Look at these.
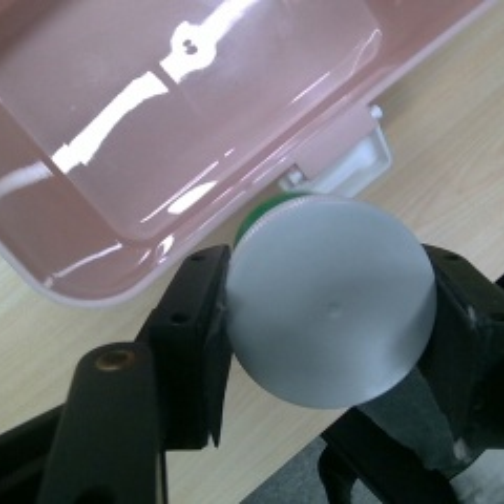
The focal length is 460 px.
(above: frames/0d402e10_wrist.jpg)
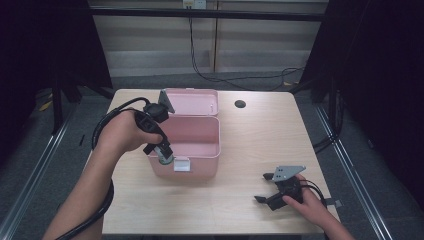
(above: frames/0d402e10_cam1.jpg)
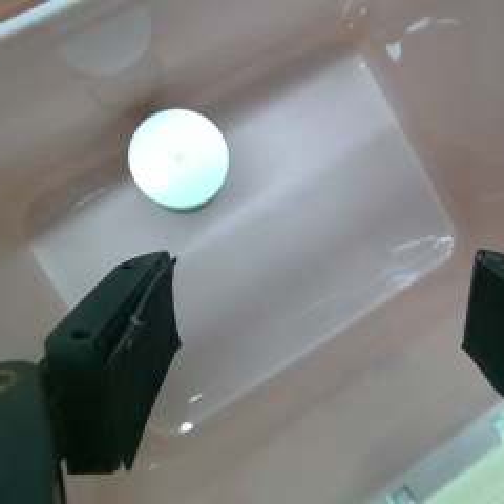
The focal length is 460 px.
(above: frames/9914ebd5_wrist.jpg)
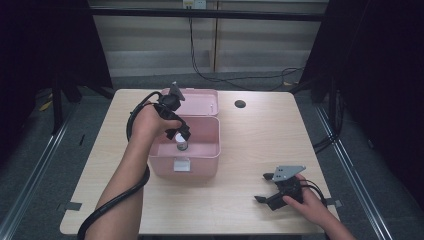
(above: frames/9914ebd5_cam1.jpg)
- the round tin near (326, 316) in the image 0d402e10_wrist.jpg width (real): 1.6 in
